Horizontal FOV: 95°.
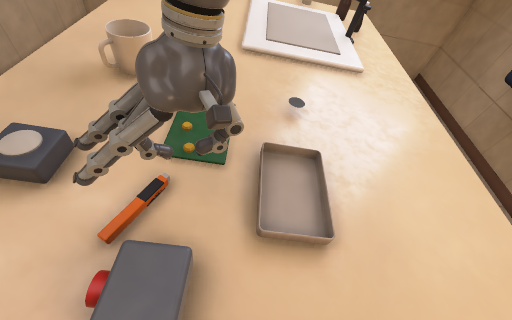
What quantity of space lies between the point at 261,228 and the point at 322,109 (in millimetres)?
421

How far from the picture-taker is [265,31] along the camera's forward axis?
88.5 cm

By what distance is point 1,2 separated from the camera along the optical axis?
65.20 inches

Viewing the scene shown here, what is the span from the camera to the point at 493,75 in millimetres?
1979

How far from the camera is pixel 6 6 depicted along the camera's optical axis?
5.555 feet

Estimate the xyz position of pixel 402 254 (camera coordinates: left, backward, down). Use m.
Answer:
(-0.261, -0.421, 0.168)

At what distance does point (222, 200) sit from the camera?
0.428 meters

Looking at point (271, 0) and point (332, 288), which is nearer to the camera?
point (332, 288)

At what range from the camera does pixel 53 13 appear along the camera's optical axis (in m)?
2.097

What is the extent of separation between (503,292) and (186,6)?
0.641 metres

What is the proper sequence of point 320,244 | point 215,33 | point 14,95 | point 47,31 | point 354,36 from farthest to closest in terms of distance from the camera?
point 47,31, point 354,36, point 14,95, point 320,244, point 215,33

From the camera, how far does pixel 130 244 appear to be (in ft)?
0.979

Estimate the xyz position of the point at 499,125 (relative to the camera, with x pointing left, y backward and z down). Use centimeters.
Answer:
(-193.1, -187.5, -27.4)

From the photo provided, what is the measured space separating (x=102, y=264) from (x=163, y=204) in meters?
0.116

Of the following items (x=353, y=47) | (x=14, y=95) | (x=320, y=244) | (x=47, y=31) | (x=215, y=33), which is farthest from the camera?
(x=47, y=31)

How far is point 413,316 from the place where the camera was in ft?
1.176

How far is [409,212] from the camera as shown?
1.589 feet

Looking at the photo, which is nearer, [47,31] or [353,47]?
[353,47]

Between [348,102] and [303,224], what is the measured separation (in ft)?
1.482

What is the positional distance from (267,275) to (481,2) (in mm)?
3200

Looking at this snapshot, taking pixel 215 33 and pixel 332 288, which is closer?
pixel 215 33

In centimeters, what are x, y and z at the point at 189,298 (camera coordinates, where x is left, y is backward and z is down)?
(9.1, -32.4, 19.0)

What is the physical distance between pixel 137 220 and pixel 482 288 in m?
0.593
